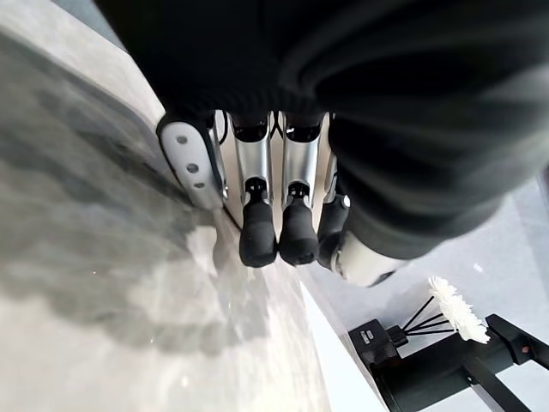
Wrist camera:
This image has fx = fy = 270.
| the surface at (103, 69) camera depth | 0.10 meters |
| lens-to-surface at (491, 108) distance | 0.04 meters |
| the surface at (256, 210)–the surface at (491, 108) distance | 0.10 meters |
| sensor-to-surface at (101, 70) distance | 0.10 meters |
| deeper object, the surface at (116, 63) vs the surface at (419, 251) | The surface at (116, 63) |
| the surface at (256, 210) depth value | 0.13 meters |
